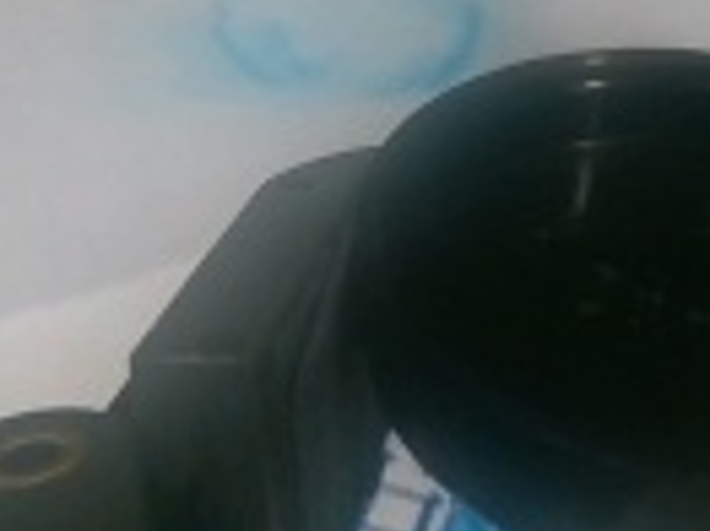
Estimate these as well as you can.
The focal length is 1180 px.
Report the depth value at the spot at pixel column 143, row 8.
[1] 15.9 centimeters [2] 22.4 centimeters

[2] 22.4 centimeters

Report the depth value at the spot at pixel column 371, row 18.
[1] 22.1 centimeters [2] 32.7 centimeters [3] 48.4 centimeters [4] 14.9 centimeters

[1] 22.1 centimeters

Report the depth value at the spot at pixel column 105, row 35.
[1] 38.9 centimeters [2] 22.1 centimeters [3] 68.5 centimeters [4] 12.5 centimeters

[2] 22.1 centimeters

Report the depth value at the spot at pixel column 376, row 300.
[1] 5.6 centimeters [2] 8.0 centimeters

[2] 8.0 centimeters

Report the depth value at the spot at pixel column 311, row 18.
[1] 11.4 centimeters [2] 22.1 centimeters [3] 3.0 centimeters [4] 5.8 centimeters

[2] 22.1 centimeters

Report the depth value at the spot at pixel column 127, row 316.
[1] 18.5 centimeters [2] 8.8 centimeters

[1] 18.5 centimeters

